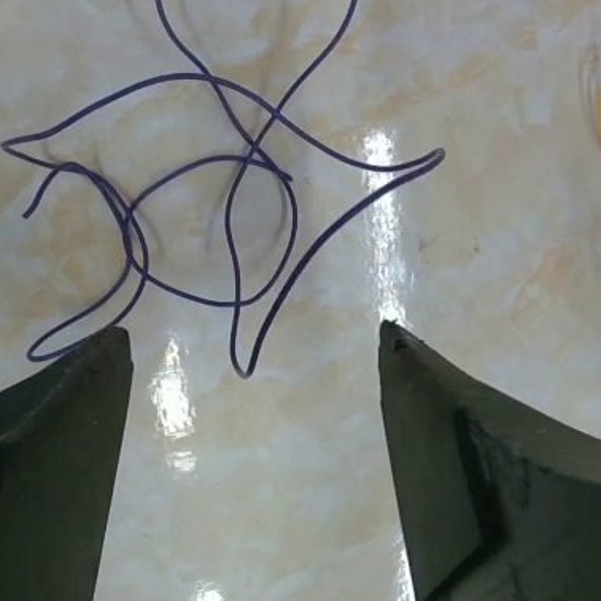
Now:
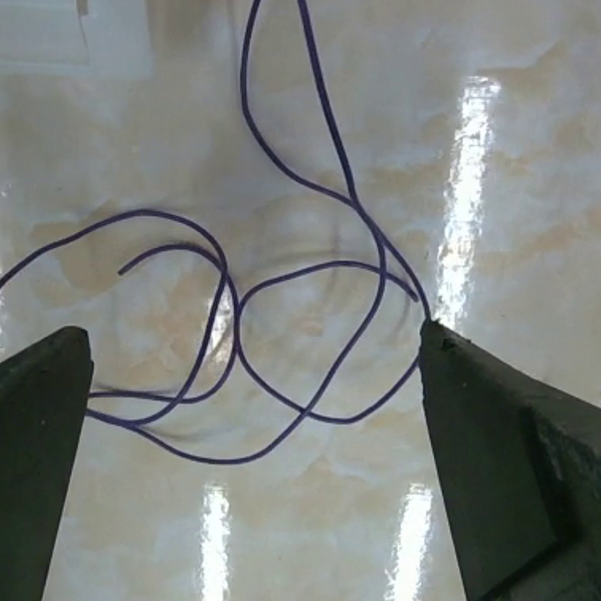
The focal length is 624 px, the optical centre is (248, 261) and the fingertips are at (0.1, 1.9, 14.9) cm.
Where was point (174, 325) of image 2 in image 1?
[61, 247]
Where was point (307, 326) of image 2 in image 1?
[188, 228]
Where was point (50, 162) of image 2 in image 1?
out of view
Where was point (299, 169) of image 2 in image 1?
[151, 76]
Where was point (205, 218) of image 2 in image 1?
[72, 136]
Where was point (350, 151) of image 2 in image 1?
[196, 53]
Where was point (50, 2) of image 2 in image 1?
out of view
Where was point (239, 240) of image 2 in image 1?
[108, 154]
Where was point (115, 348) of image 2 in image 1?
[8, 281]
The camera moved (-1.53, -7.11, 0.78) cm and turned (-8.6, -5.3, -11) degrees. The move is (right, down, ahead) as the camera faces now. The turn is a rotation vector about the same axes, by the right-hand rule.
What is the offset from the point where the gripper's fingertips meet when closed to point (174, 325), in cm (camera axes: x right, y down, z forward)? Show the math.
In image 1: (61, 247)
Lens distortion: small
Corrected for the turn = (61, 247) rotated by (8.6, 5.3, 11) degrees = (134, 124)
Shift in y = 124 - 325 = -201 px
Pixels from centre = 124 - 261 = -137 px
Depth = (focal length · move down - pixels from centre · move ahead) / shift = (624 · (-7.11) - (-137) · 0.78) / (-201) = (-4436.64 - (-106.86)) / (-201) = -4329.78 / (-201) = 21.5 cm
Right of the camera = (x - centre x) · depth / focal length = (174 - 248) · 21.5 / 624 = -2.5 cm
Down from the camera = (y - centre y) · depth / focal length = (325 - 261) · 21.5 / 624 = 2.2 cm
From the fingertips = (right, down, depth) - fingertips = (-2.5, 2.2, 21.5) - (0.1, 1.9, 14.9) = (-2.6, 0.3, 6.6) cm
Between the fingers? no
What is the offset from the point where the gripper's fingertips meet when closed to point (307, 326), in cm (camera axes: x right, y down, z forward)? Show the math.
In image 1: (188, 228)
Lens distortion: small
Corrected for the turn = (188, 228) rotated by (8.6, 5.3, 11) degrees = (262, 128)
Shift in y = 128 - 326 = -198 px
Pixels from centre = 128 - 261 = -133 px
Depth = (focal length · move down - pixels from centre · move ahead) / shift = (624 · (-7.11) - (-133) · 0.78) / (-198) = (-4436.64 - (-103.74)) / (-198) = -4332.9 / (-198) = 21.9 cm
Right of the camera = (x - centre x) · depth / focal length = (307 - 248) · 21.9 / 624 = 2.1 cm
Down from the camera = (y - centre y) · depth / focal length = (326 - 261) · 21.9 / 624 = 2.3 cm
From the fingertips = (right, down, depth) - fingertips = (2.1, 2.3, 21.9) - (0.1, 1.9, 14.9) = (2.0, 0.4, 7.0) cm
Between the fingers? no
